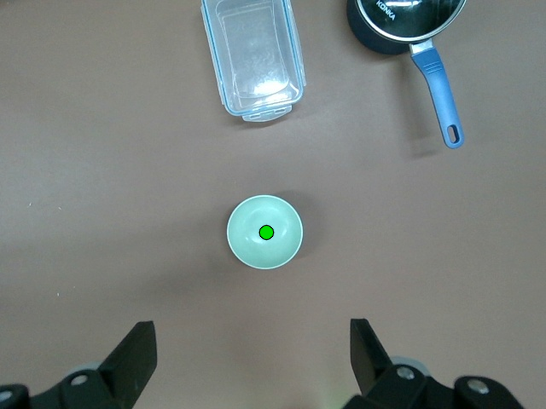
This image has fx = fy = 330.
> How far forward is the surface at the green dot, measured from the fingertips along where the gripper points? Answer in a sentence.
Measured along the approach axis, the fingertips are short of the surface at the green dot by 444 millimetres.
